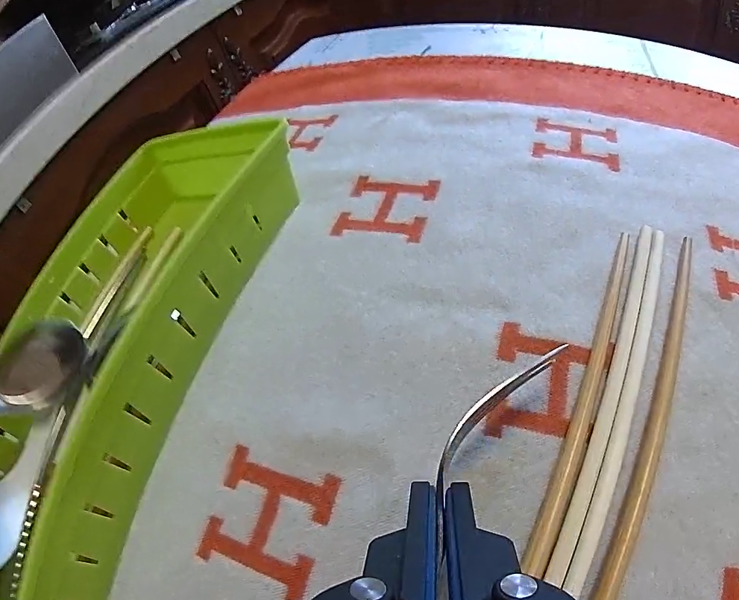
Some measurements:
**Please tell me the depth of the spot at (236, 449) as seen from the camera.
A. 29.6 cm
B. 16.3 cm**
B. 16.3 cm

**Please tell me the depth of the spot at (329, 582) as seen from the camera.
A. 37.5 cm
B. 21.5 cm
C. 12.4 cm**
C. 12.4 cm

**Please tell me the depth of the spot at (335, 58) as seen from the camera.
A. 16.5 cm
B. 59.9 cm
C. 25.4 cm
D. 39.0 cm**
D. 39.0 cm

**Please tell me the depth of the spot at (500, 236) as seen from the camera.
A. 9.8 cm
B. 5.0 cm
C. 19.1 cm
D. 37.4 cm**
C. 19.1 cm

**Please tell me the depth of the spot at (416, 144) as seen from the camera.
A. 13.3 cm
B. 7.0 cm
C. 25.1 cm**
C. 25.1 cm

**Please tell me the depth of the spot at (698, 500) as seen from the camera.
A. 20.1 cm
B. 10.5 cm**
B. 10.5 cm

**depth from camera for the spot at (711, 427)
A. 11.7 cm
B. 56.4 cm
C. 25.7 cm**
A. 11.7 cm

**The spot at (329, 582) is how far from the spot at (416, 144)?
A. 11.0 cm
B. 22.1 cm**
B. 22.1 cm

